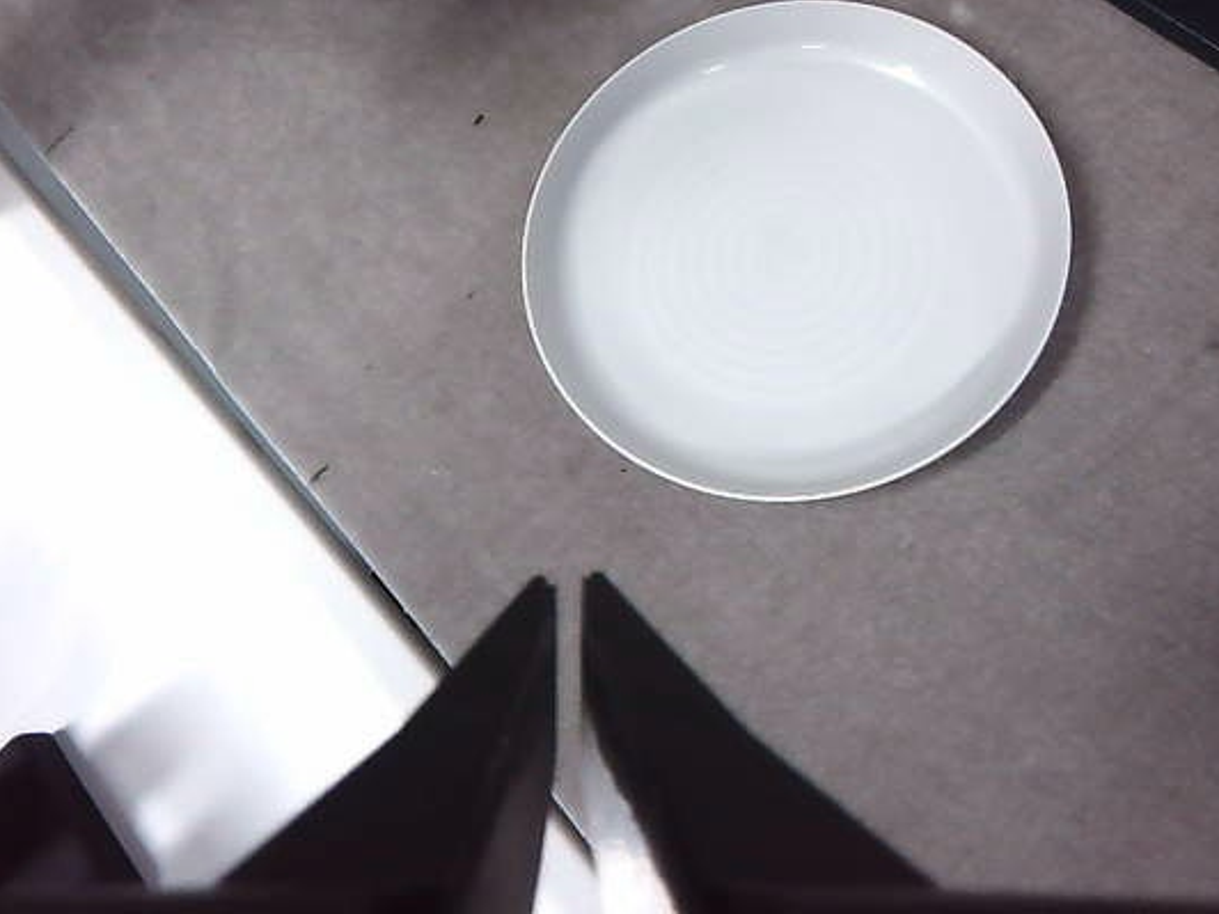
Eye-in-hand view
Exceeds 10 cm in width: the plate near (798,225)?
Yes
